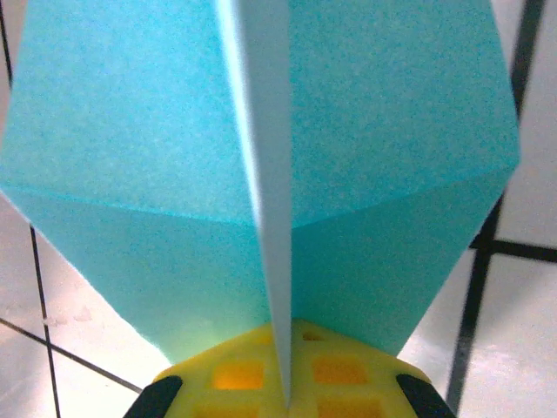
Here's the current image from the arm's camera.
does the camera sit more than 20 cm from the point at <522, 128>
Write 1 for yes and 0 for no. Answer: 0
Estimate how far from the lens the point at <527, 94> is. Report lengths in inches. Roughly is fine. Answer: About 3 in.
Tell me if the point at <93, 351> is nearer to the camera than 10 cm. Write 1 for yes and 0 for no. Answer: 0
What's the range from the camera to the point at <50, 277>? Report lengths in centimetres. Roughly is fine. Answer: Close to 18 cm.
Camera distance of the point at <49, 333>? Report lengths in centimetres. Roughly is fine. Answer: I'd say 19 cm.
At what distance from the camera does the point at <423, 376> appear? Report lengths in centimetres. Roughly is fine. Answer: 6 cm, roughly.
